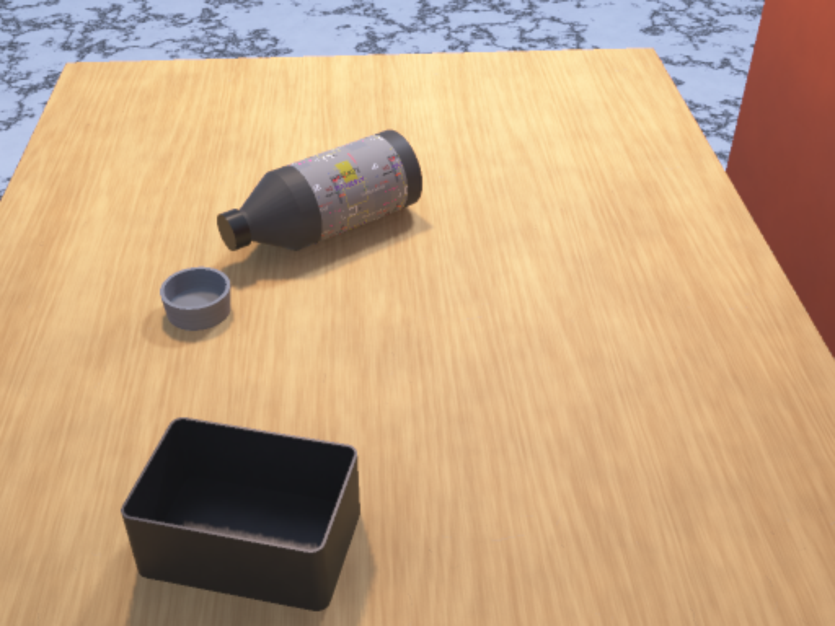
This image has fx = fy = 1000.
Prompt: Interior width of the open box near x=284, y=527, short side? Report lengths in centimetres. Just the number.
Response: 7.2

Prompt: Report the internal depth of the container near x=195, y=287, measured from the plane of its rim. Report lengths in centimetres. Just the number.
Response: 1.6

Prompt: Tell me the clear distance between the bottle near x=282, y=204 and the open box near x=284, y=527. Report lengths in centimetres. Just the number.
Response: 20.1

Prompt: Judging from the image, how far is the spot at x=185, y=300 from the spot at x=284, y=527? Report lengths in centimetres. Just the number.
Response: 22.5

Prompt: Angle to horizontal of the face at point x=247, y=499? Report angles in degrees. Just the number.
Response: 0

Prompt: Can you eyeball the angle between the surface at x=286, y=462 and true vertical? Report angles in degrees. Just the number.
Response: 0

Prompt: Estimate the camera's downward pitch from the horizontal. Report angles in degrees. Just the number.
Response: 39

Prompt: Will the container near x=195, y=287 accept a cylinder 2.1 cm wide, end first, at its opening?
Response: yes

